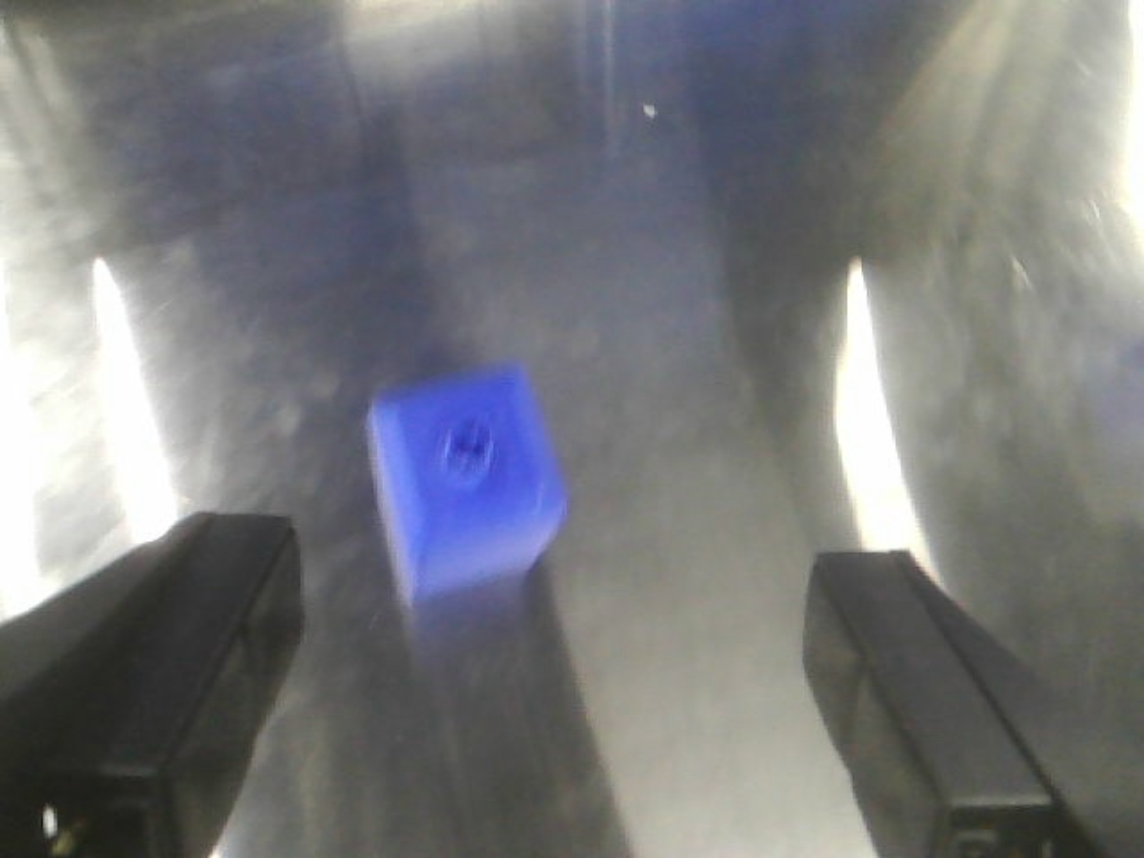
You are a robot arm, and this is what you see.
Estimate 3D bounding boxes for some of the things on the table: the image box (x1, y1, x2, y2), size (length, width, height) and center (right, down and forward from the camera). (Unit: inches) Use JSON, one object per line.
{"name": "blue cube", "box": [368, 365, 567, 602], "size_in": [1.9, 1.8, 2.7], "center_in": [-1.3, 0.7, 10.2]}

